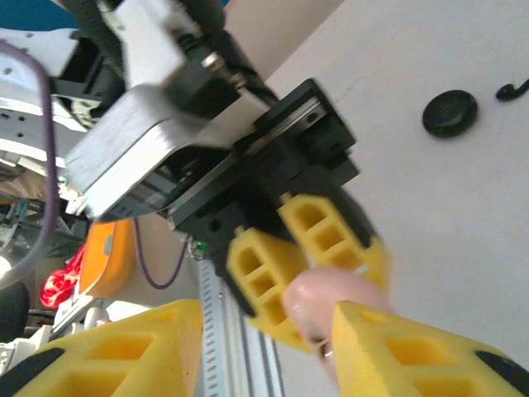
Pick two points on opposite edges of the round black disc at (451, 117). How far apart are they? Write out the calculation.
True size ≈ 4.5 cm
Edges: (440, 94), (460, 134)
Size in pixels = sqrt((460 - 440)^2 + (134 - 94)^2) = 45 px
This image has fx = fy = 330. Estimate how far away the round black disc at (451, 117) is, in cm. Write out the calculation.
Distance = focal length * true size / size in pixels = 330 * 4.5 / 45 = 33.0 cm
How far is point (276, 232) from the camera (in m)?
0.16
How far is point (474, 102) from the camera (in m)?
0.30
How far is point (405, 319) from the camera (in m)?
0.08
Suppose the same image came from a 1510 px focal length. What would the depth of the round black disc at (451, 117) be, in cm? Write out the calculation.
Distance = focal length * true size / size in pixels = 1510 * 4.5 / 45 = 151.0 cm
